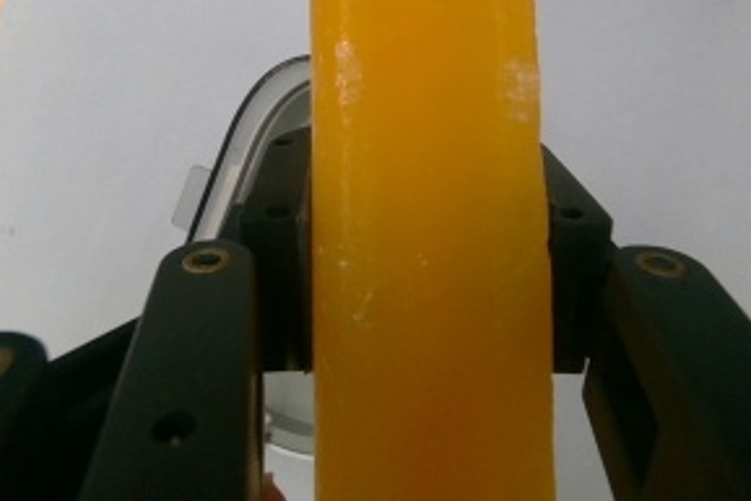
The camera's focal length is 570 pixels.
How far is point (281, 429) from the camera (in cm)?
17.8
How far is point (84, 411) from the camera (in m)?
0.066
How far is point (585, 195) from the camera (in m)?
0.088
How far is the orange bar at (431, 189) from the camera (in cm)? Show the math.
Real size ≈ 3.3 cm
Edges: (314, 192), (545, 187)
Size in pixels = √((545 - 314)² + (192 - 187)²) = 231 px
Depth = focal length × real size / size in pixels = 570 × 3.3 / 231 = 8.1 cm
